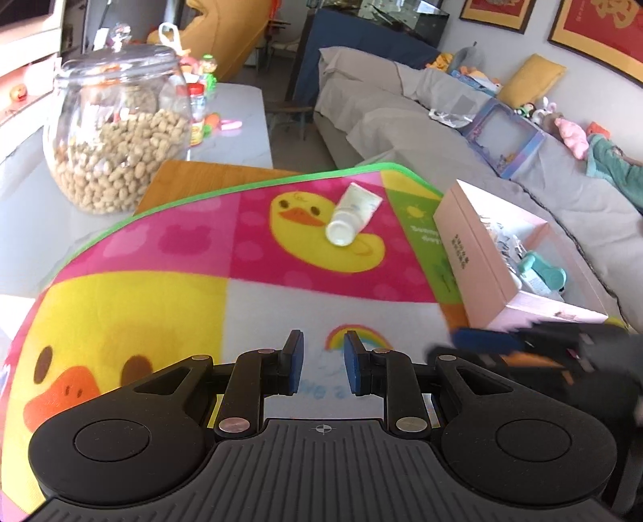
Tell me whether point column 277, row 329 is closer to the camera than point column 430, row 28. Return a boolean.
true
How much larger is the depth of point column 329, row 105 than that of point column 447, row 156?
58.9 centimeters
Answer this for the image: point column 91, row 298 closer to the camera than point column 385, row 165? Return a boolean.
true
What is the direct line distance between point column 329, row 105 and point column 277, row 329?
168.8 centimeters
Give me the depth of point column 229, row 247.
24.8 centimeters
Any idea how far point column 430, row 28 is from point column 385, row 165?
233.3 centimeters
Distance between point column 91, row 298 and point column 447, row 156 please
111.7 centimeters
